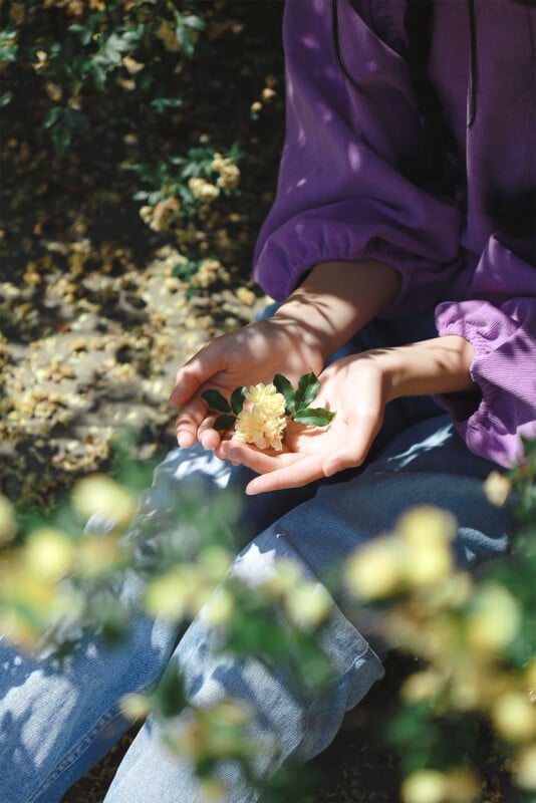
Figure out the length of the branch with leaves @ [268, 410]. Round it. Tip to tip, the branch with leaves @ [268, 410] measures about 0.10 m.
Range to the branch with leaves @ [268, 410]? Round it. The branch with leaves @ [268, 410] has a depth from the camera of 0.86 m.
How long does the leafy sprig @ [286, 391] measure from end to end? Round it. The length of the leafy sprig @ [286, 391] is about 0.10 m.
